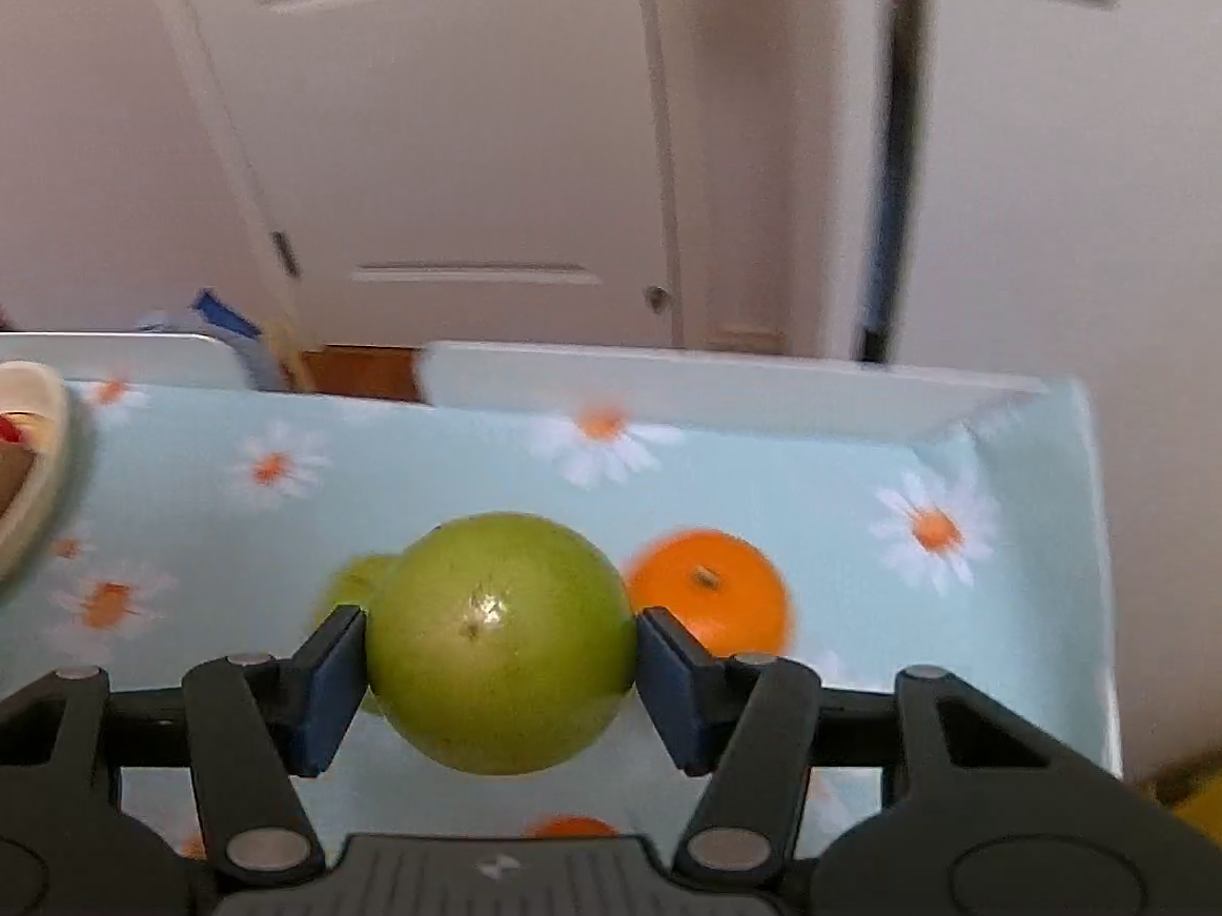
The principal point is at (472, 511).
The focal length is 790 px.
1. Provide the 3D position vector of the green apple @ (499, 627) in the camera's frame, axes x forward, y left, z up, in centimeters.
[11.7, -0.1, -2.9]
